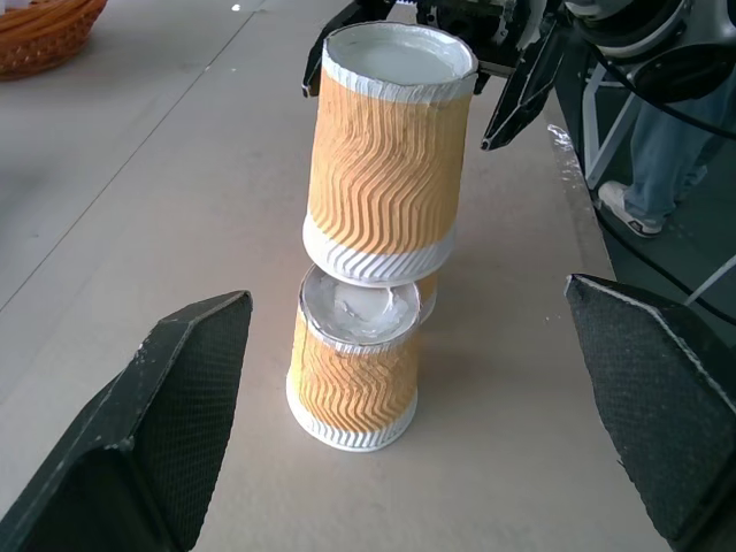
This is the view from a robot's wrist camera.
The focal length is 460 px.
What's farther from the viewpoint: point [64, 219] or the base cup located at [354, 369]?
Farther: point [64, 219]

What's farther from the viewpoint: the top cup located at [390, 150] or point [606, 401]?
Farther: the top cup located at [390, 150]

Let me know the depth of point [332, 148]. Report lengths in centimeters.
Around 15.4 centimeters.

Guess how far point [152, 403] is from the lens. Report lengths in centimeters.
6.1 centimeters, roughly.

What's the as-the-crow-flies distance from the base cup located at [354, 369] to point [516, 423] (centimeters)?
I'd say 10.9 centimeters.

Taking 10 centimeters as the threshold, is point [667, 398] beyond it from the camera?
no

